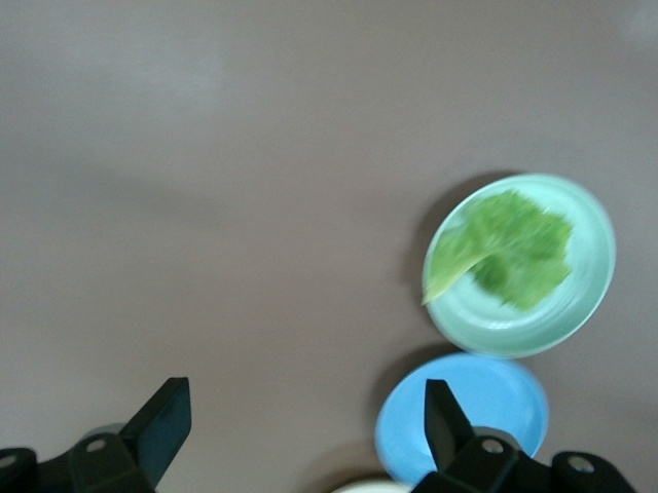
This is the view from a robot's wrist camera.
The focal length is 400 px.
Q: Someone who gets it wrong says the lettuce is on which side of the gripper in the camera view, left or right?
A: left
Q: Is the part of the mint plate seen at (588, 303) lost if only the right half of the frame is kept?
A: no
